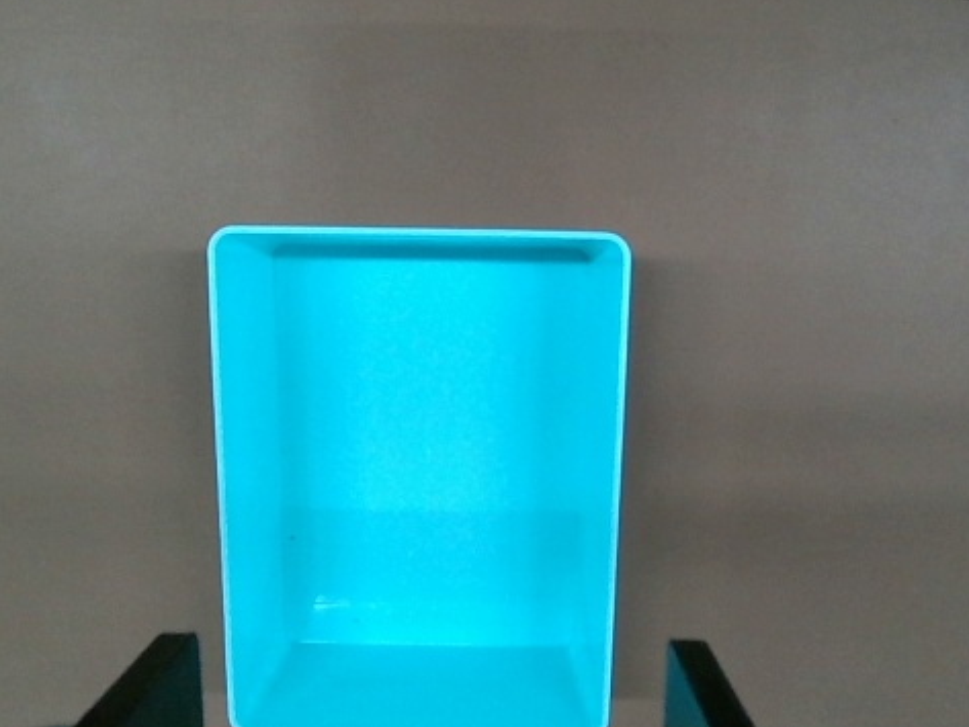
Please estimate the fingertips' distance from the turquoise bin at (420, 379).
about 40.2 cm
